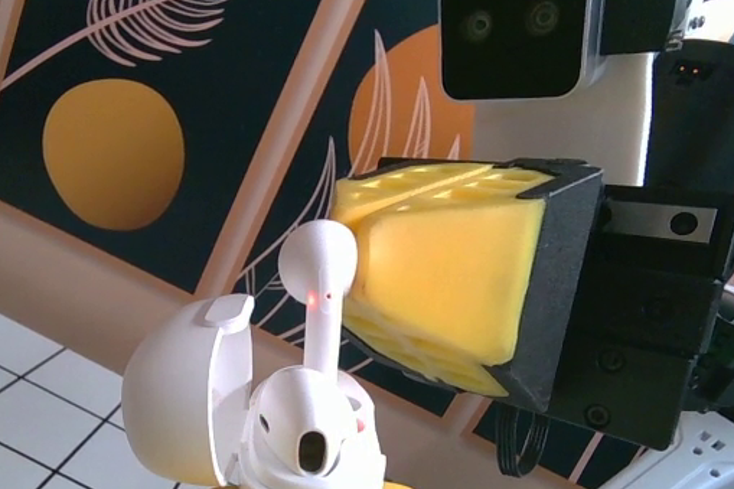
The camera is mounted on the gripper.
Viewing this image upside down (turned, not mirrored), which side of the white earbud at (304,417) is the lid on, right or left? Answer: right
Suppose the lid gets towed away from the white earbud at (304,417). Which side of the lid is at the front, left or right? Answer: left
